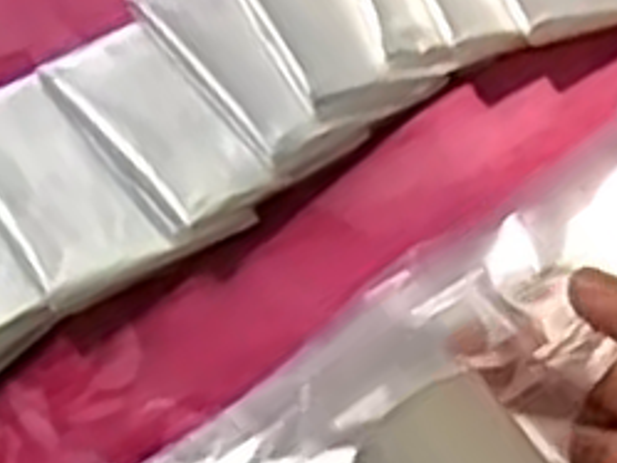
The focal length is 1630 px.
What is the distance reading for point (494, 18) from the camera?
479 millimetres

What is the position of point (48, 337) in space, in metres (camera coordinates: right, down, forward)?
(-0.071, 0.029, 0.457)

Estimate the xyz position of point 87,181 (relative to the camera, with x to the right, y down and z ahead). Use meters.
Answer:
(-0.062, -0.014, 0.472)

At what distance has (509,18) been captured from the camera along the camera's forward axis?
0.477 meters

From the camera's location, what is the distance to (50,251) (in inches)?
18.10

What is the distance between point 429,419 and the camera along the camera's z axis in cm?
38.1

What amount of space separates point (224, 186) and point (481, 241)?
81 mm

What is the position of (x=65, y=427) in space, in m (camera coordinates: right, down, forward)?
(-0.065, 0.052, 0.443)

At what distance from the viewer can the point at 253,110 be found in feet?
1.558

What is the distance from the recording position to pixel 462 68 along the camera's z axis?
48.1 cm

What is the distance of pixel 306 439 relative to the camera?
424mm

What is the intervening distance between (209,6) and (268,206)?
71mm

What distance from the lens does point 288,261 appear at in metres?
0.459

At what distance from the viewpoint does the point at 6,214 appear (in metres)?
0.469

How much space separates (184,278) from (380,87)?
80mm
